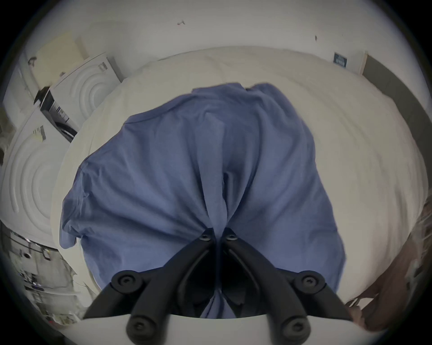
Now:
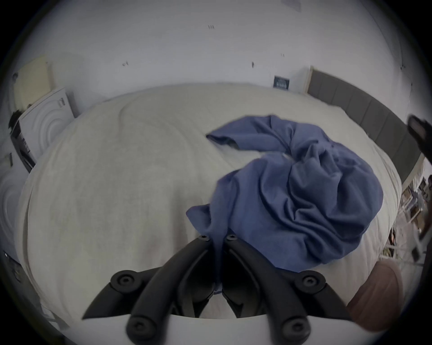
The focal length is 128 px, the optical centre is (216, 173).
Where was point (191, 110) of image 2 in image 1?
[298, 75]
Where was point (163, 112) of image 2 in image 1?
[273, 70]
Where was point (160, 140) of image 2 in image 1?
[301, 97]
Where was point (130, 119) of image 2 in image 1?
[241, 70]
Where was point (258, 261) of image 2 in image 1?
on the gripper
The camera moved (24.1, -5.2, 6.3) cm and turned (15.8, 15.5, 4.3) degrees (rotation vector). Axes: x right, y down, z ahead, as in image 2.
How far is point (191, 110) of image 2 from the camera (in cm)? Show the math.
Match in image 1: (298, 75)
Lens distortion: too large to triangulate
Depth ≈ 37.6 cm
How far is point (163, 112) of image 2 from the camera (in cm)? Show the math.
Match in image 1: (273, 70)
Lens distortion: too large to triangulate
Depth ≈ 36.3 cm
